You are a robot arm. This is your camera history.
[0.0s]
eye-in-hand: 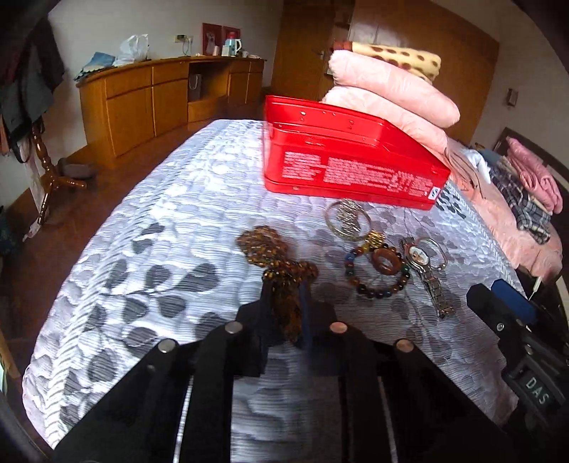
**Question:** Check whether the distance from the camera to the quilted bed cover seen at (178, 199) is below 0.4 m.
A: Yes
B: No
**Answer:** A

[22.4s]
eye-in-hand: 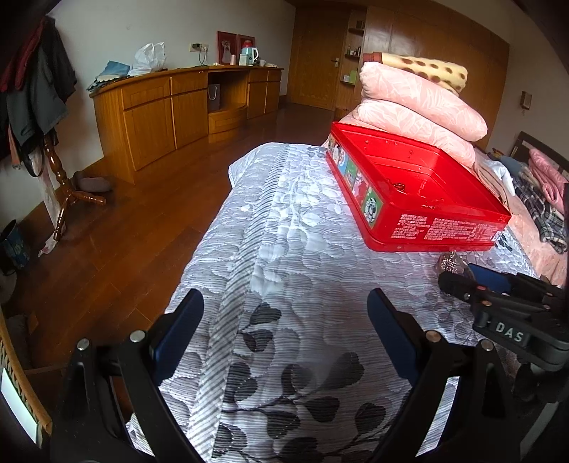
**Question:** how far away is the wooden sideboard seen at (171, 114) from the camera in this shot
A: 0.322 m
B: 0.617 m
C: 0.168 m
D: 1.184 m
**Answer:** D

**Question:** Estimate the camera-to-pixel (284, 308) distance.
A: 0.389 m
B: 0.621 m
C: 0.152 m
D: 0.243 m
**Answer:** C

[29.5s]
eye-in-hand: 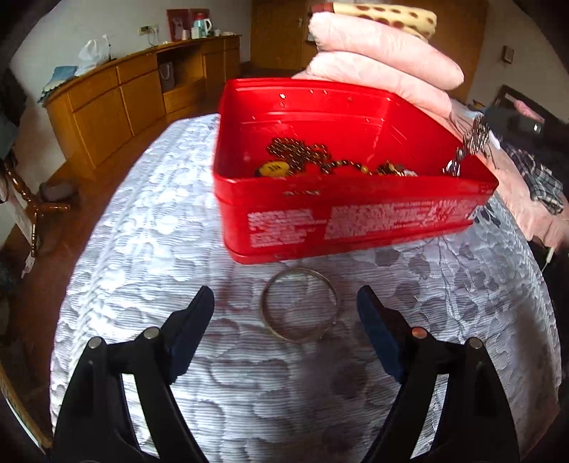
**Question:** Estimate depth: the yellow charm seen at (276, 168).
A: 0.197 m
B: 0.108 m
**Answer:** A

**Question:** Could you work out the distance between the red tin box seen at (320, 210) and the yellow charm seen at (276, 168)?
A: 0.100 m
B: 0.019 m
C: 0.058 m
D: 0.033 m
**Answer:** A

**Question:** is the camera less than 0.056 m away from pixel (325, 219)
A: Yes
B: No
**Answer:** B

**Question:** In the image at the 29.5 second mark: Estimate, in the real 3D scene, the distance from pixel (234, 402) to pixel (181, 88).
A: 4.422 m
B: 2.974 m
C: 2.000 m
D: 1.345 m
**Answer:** C

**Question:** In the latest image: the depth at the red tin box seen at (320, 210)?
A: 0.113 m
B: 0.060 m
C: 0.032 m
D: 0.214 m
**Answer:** A

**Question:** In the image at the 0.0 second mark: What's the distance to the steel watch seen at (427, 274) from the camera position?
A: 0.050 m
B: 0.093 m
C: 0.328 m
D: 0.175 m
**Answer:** D

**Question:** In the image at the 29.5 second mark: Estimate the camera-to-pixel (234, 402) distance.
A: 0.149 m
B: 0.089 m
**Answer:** B

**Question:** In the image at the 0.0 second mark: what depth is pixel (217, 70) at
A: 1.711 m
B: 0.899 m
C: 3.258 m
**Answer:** A

